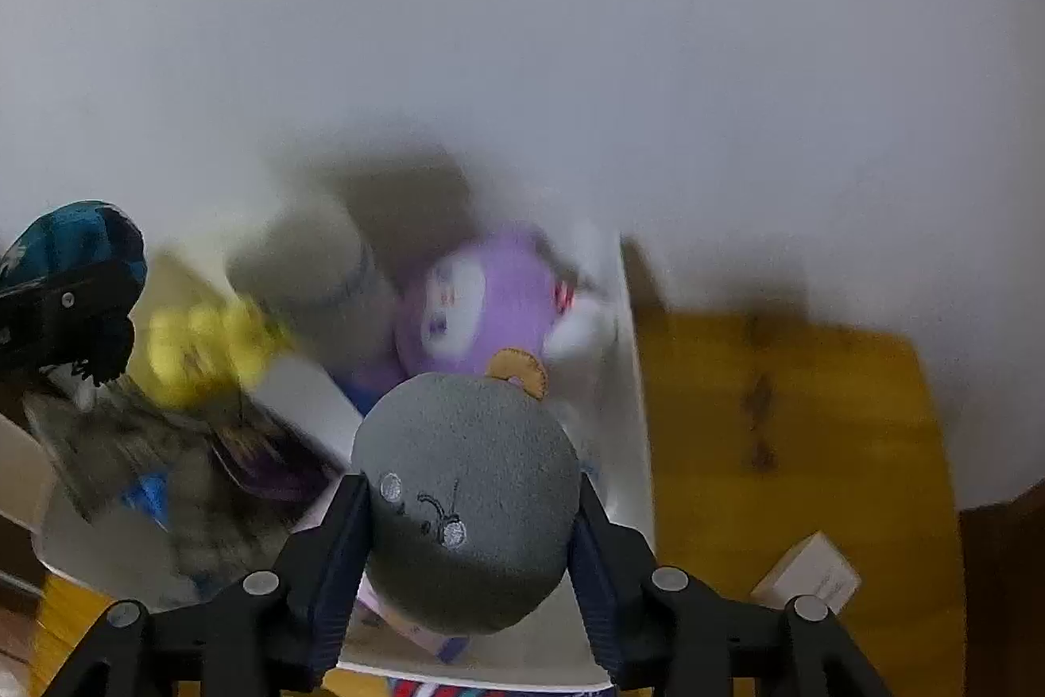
Width across the grey round plush toy at (470, 471), please. Measure in mm.
45
Can you tell me whether the grey round plush toy at (470, 471) or the purple plush at (493, 296) is closer to the camera?
grey round plush toy
